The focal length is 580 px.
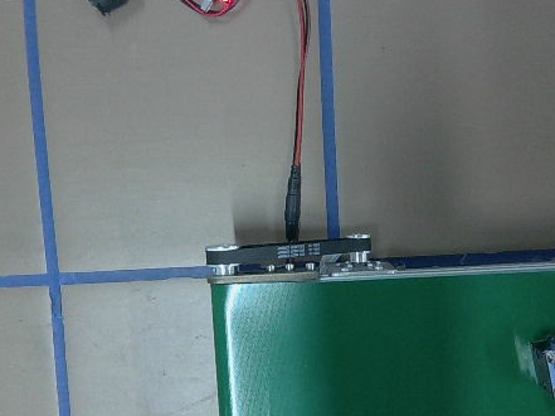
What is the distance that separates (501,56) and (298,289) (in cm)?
25.1

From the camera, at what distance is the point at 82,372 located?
1.639ft

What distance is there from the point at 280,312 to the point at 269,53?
0.21m

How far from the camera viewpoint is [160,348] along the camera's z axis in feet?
1.62

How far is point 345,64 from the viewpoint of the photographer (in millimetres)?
479

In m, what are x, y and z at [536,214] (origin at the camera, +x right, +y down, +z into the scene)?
(0.213, 0.006, 0.474)

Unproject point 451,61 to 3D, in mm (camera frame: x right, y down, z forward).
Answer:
(140, -118, 474)

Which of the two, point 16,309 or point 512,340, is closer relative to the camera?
point 512,340

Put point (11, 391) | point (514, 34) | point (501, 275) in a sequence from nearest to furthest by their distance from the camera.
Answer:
point (501, 275) → point (514, 34) → point (11, 391)

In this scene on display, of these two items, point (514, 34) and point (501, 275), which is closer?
point (501, 275)

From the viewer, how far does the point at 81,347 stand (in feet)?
1.64

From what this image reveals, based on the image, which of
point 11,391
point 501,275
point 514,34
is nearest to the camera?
point 501,275

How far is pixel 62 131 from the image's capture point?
494 mm

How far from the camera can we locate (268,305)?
416 mm

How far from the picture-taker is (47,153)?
0.49m

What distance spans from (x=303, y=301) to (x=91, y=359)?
20.7 centimetres

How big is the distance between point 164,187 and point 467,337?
267 mm

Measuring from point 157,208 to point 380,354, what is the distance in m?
0.22

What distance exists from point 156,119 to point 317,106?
133 mm

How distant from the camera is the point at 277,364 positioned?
16.41 inches

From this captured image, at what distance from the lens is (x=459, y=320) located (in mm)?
409

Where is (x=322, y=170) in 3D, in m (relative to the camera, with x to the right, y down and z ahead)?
(0.037, -0.031, 0.483)

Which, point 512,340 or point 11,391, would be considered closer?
point 512,340
